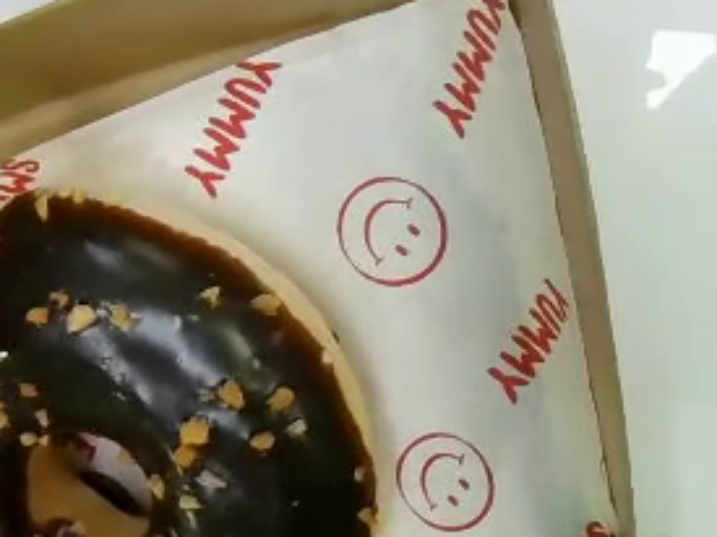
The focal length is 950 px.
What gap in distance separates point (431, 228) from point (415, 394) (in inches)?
1.08

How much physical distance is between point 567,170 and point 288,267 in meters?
0.044

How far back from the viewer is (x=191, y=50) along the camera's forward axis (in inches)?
5.49

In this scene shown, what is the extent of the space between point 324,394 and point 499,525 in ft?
0.146

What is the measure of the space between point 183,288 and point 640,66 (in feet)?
0.231

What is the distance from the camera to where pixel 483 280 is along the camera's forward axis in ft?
0.466

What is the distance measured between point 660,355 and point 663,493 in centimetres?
2.5

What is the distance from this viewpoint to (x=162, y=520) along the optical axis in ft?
0.435

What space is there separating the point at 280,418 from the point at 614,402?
0.048 m

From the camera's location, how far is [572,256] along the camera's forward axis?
0.135 meters

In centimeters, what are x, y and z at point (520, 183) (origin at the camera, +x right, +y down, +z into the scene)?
(2.4, -1.3, 13.7)

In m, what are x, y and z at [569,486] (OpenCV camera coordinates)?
(0.034, 0.036, 0.148)

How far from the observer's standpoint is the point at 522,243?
14.0 centimetres

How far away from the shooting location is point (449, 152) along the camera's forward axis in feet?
0.450

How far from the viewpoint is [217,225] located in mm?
144

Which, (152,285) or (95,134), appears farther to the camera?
(95,134)

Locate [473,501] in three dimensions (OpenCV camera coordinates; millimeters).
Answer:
(18, 39, 152)

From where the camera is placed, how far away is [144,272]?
126 millimetres

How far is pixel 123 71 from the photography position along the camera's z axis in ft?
0.466
